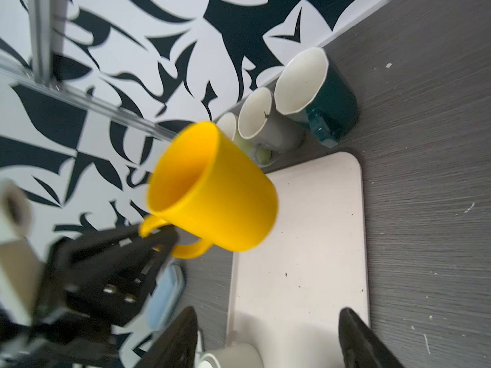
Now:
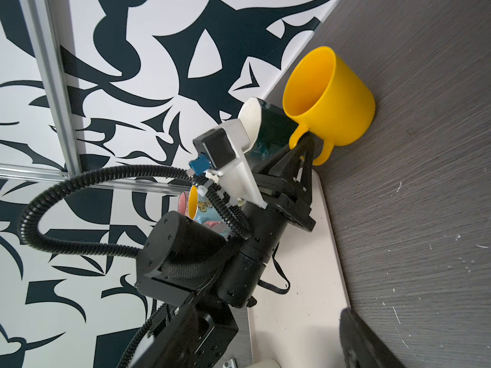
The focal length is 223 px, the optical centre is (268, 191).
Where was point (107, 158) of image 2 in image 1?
[88, 69]
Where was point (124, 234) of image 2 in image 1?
[92, 166]
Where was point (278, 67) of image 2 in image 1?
[330, 27]
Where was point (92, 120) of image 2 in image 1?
[81, 11]
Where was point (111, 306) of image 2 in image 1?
hidden
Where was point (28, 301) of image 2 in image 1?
out of view
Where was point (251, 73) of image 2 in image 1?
[298, 22]
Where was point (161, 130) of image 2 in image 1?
[167, 56]
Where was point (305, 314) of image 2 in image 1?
[304, 311]
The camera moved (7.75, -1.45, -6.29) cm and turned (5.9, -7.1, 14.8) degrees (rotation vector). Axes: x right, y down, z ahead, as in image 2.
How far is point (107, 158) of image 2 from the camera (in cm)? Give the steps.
Match in image 1: (88, 69)
Lens distortion: small, but non-square pixels can throw off triangulation
Depth by eye ≈ 73.6 cm
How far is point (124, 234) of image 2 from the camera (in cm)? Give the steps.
Match in image 1: (92, 166)
Lens distortion: small
Corrected for the turn = (92, 166) rotated by (-5.9, 7.1, -14.8) degrees = (135, 229)
Disparity in x = 135 − 124 = 11 px
Pixels from centre = 135 − 268 = -133 px
Depth = (focal length × move right − pixels from centre × move ahead) / disparity = (223 × 7.75 − (-133) × (-6.29)) / 11 = (1728.25 − 836.57) / 11 = 891.68 / 11 = 81.1 cm
